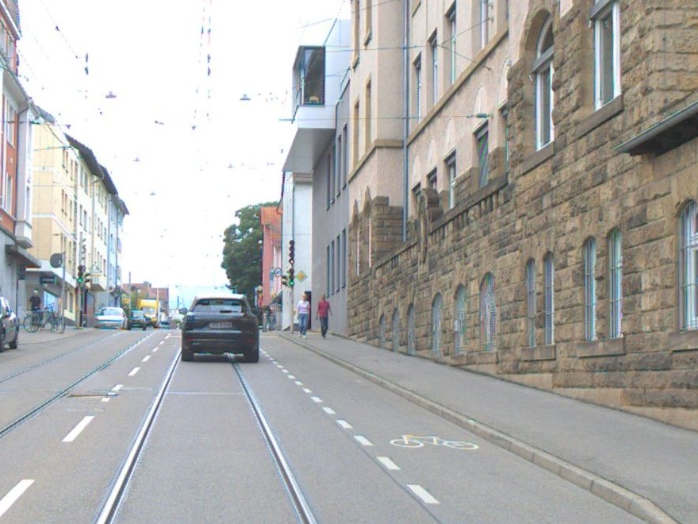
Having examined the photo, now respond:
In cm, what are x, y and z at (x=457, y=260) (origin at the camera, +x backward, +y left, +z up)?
(-2959, -246, 3)

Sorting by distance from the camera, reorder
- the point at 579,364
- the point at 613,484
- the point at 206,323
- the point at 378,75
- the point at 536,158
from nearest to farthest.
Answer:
1. the point at 613,484
2. the point at 579,364
3. the point at 536,158
4. the point at 206,323
5. the point at 378,75

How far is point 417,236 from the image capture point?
34.9m

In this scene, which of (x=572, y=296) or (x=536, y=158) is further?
(x=536, y=158)

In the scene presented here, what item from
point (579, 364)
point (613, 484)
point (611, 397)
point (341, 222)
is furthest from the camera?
point (341, 222)

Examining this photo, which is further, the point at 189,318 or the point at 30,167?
the point at 30,167

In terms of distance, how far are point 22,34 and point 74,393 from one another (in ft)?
144

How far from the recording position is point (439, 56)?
37724 millimetres

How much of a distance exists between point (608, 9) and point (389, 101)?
24019 millimetres

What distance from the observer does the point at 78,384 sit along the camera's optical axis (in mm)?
22367

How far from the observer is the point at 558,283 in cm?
2135

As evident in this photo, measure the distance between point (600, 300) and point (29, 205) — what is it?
4840 cm

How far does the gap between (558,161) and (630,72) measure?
344 cm

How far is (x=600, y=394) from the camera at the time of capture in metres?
18.9

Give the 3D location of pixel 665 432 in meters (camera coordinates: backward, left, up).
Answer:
(-14.99, -3.60, -1.86)

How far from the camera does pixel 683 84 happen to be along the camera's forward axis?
16.9 metres

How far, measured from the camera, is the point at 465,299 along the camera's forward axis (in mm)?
29048

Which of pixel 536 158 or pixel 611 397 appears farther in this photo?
pixel 536 158

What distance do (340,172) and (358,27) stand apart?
7.44 m

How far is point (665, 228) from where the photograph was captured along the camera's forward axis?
54.0 ft

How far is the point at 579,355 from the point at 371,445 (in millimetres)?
6787

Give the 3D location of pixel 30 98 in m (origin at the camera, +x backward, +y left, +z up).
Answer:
(-61.57, 15.52, 7.61)

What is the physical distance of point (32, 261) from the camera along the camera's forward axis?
62958mm
